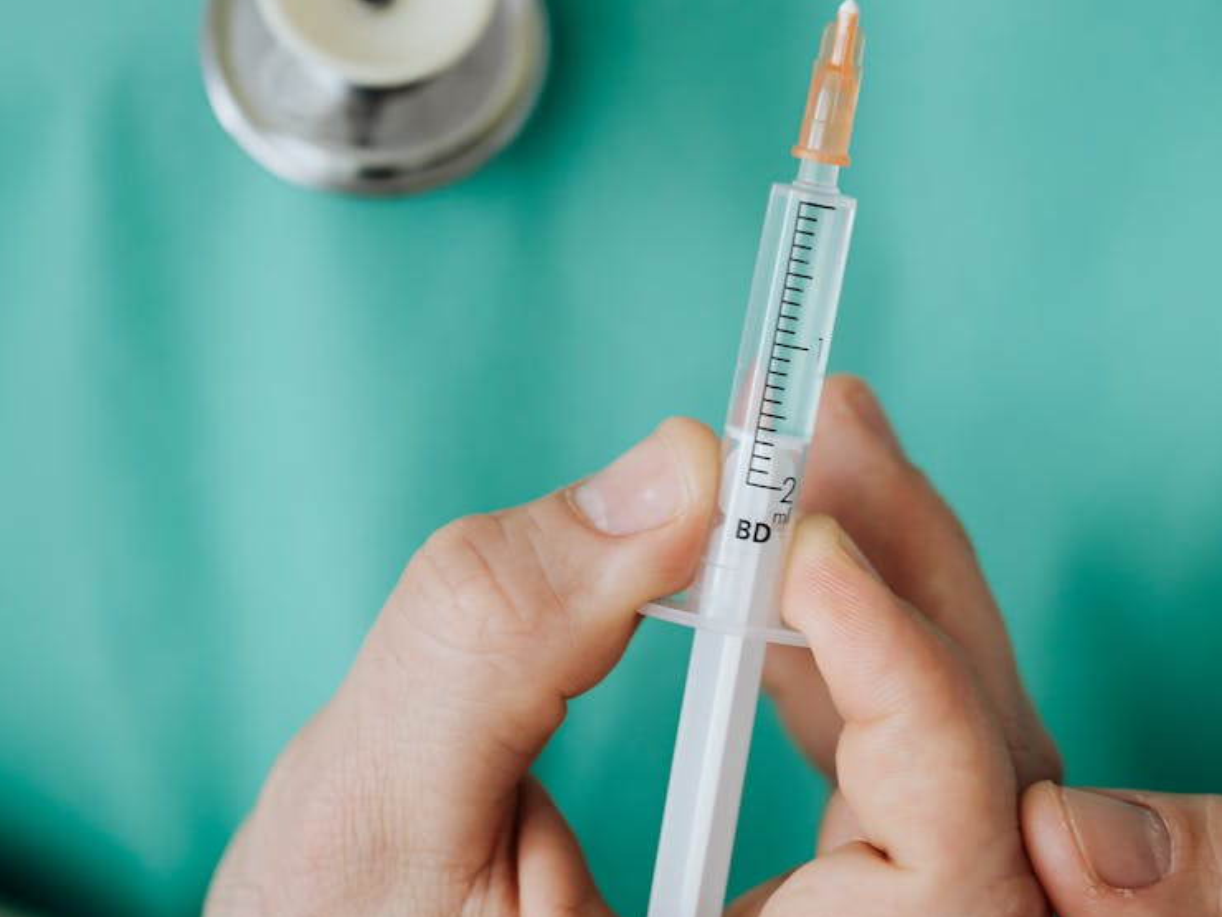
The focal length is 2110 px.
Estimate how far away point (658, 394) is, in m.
0.34
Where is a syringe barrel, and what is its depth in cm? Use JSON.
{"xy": [775, 399], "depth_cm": 27.2}
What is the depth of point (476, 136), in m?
0.31
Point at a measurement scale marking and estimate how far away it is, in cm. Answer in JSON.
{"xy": [785, 344], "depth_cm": 27.1}
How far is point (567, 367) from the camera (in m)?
0.34
